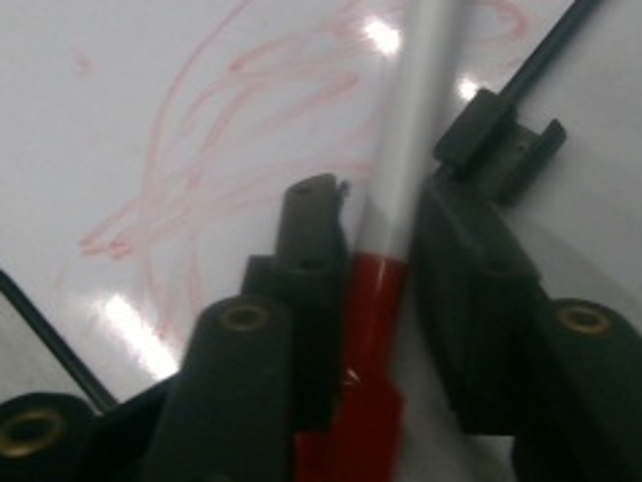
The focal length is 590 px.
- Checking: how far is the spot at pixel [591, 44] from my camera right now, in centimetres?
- 11.5 cm
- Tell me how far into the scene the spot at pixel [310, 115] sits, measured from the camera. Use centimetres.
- 12.4 cm
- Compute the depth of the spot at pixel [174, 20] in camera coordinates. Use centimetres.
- 14.2 cm
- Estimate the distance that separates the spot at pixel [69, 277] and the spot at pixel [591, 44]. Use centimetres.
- 12.0 cm
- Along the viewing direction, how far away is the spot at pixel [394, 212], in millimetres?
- 94 mm
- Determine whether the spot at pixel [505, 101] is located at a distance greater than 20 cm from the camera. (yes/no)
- No
